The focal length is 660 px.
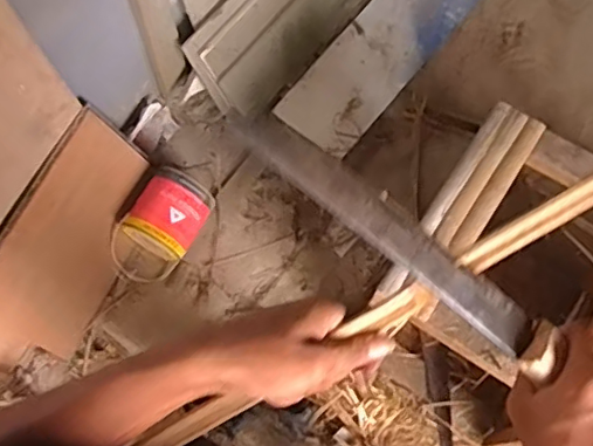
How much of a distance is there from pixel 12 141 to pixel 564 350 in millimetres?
1077

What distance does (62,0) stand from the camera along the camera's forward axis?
47.34 inches

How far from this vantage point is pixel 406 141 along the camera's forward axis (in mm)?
1625

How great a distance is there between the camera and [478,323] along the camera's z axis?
1.421 ft

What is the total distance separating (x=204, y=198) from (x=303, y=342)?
3.466 ft

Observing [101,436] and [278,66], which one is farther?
[278,66]

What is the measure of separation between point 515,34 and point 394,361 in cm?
94.8

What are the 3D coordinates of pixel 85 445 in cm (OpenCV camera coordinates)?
(-13.4, 14.1, 41.3)

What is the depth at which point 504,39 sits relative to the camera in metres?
1.746

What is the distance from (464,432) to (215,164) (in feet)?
2.709

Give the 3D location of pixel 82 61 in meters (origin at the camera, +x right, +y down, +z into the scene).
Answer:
(-0.428, -0.322, 1.306)

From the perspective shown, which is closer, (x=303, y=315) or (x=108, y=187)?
(x=303, y=315)

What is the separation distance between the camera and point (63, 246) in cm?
138.8

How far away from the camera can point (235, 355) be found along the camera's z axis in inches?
16.25

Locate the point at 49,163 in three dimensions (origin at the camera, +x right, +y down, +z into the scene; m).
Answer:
(-0.498, -0.120, 1.317)

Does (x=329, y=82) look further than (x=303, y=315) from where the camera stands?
Yes

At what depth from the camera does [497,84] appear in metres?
1.700

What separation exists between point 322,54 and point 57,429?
1.435 meters

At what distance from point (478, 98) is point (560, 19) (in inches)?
13.83

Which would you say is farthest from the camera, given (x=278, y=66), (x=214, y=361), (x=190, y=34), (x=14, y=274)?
(x=278, y=66)

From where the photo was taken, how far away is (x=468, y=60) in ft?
5.602

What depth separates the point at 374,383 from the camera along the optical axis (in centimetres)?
136.7

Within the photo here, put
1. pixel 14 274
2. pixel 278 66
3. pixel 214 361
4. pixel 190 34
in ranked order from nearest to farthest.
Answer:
1. pixel 214 361
2. pixel 14 274
3. pixel 190 34
4. pixel 278 66
